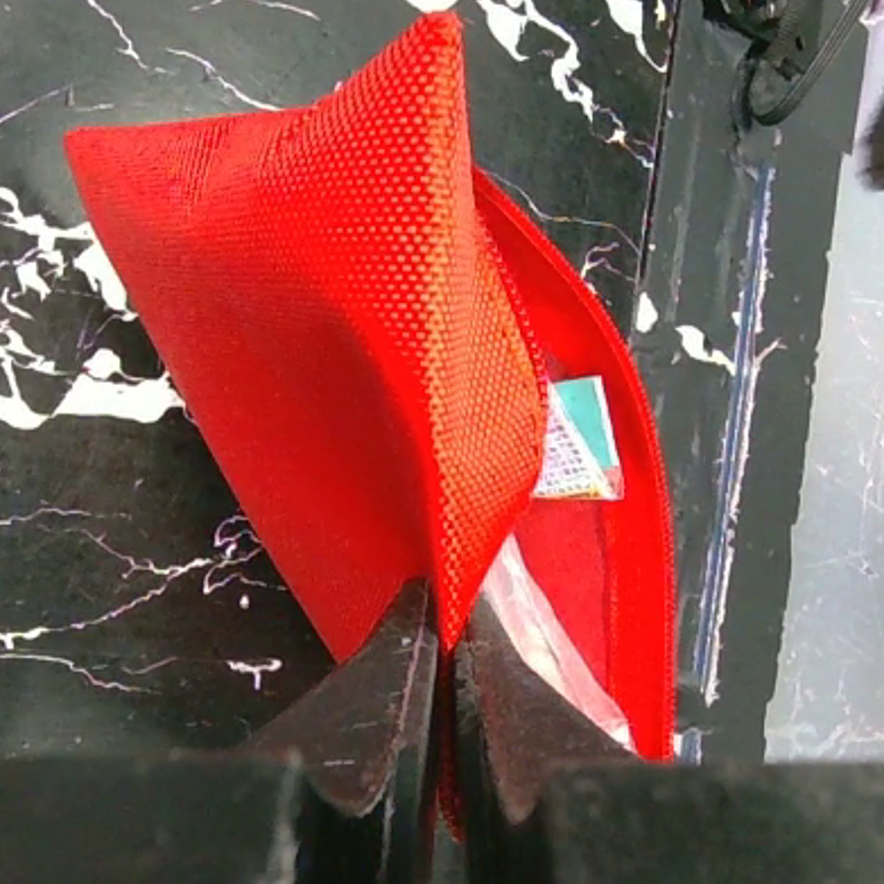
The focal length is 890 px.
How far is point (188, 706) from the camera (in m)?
0.240
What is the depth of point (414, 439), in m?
0.116
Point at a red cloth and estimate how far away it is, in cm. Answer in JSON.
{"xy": [356, 313], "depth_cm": 11.4}
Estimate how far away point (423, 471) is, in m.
0.117
